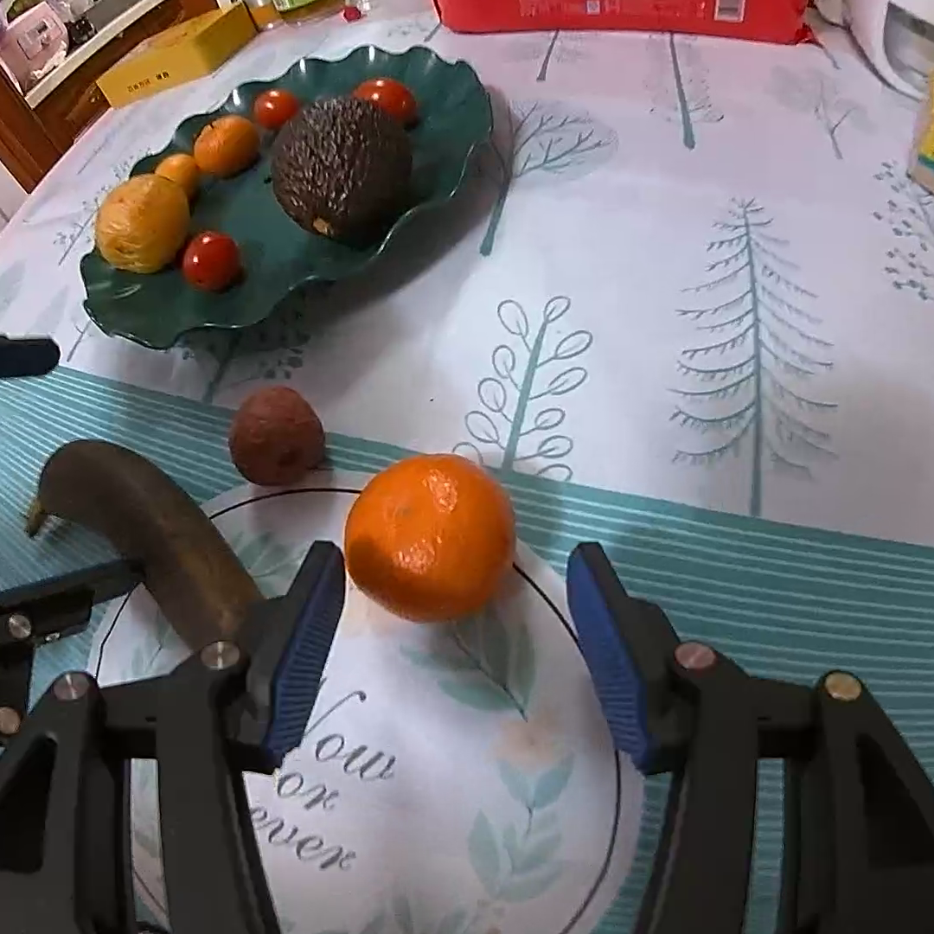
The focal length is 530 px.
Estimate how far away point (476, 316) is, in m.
0.192
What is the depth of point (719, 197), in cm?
19.8
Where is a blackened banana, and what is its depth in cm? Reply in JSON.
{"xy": [151, 539], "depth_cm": 14.3}
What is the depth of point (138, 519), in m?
0.147
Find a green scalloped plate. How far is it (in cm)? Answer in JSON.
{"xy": [454, 115], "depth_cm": 23.3}
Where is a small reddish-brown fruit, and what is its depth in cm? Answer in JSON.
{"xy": [277, 437], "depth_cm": 15.7}
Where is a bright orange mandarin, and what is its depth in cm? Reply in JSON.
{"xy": [430, 536], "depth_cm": 12.3}
